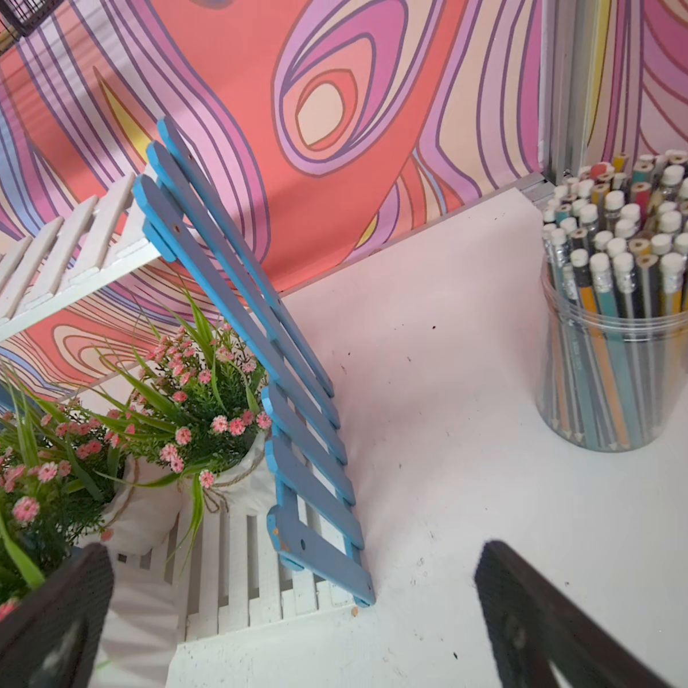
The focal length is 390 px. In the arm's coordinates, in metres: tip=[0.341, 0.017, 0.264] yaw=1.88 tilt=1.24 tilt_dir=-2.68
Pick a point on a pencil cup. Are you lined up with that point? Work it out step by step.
Pencil cup: pixel (630, 335)
Spot straight below the gripper: (446, 670)
Gap right in the picture: about 0.145 m
Gap up in the picture: about 0.118 m
Picture right, in the arm's axes = (cos(yaw), sin(yaw)) = (cos(1.88), sin(1.88)) = (-0.304, 0.953)
Picture up, in the arm's axes = (-sin(yaw), cos(yaw)) = (-0.953, -0.304)
Move = gap right * picture right + gap up * picture up = 0.145 * (-0.304, 0.953) + 0.118 * (-0.953, -0.304) = (-0.157, 0.102) m
Target = tip + move = (0.341, 0.017) + (-0.157, 0.102) = (0.184, 0.119) m
Length of the move = sqrt((-0.157)^2 + 0.102^2) = 0.187 m
Lined up (within 0.02 m)? 0.187 >= 0.02, so no
